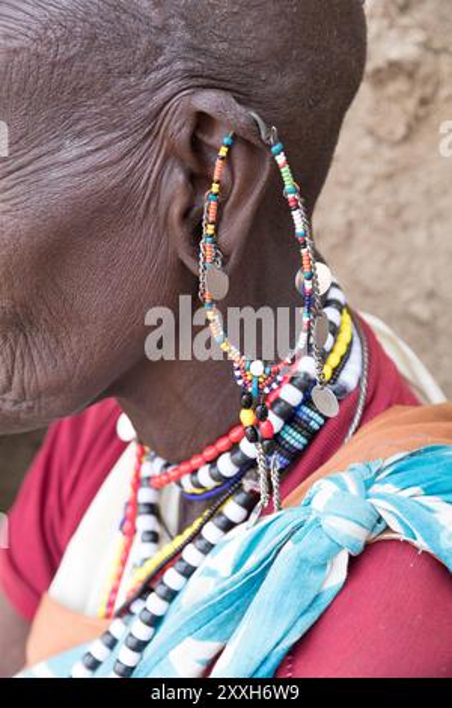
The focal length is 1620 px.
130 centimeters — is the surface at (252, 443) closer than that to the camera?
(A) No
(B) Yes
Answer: B
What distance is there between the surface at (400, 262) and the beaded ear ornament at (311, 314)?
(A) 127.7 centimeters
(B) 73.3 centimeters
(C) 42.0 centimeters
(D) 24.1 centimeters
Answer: D
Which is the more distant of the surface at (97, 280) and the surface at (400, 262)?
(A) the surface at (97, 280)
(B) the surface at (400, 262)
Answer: B
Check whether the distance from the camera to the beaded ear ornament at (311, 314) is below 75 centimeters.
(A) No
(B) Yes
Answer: B
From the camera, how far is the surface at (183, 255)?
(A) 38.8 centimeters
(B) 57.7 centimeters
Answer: B
